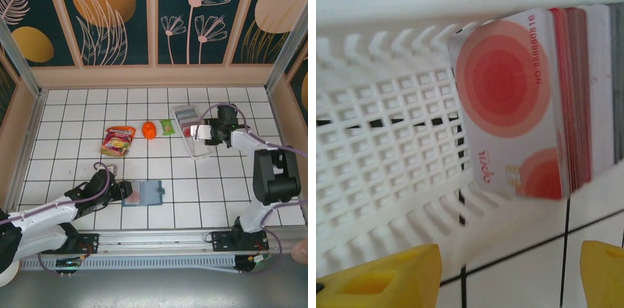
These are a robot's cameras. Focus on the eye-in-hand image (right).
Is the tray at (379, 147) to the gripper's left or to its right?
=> Left
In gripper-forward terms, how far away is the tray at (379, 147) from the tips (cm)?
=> Around 4.1 centimeters
